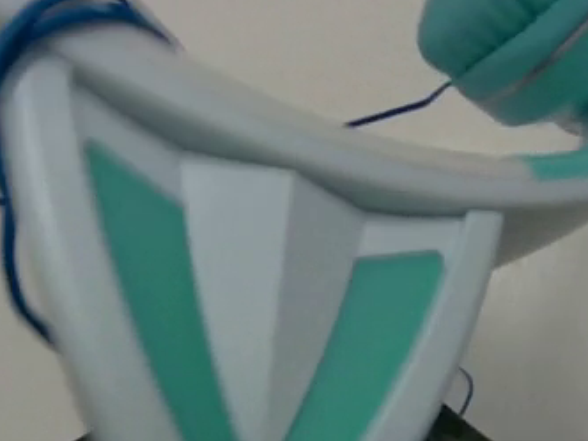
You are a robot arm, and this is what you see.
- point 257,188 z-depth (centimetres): 8
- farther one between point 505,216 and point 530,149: point 530,149
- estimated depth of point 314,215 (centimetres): 8
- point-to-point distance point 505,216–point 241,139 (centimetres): 4
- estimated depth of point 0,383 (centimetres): 44
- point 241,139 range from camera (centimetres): 8
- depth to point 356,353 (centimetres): 8
